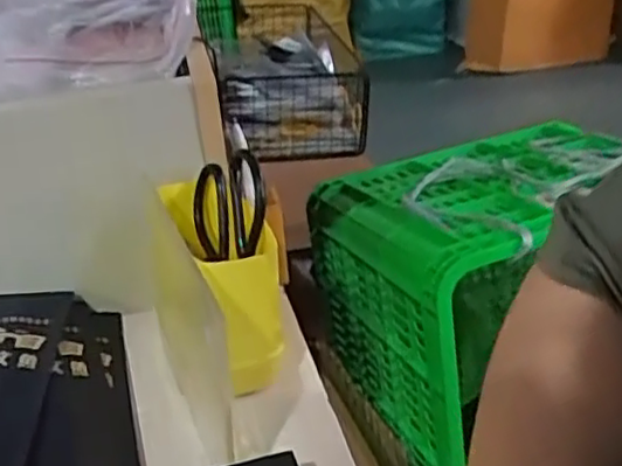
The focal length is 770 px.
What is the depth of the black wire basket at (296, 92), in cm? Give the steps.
Opposite edges: (215, 79), (370, 79)
True size ≈ 17.1 cm
Apparent size = 370 − 215 = 155 px
Depth = focal length × true size ÷ apparent size = 770 × 17.1 ÷ 155 = 84.9 cm
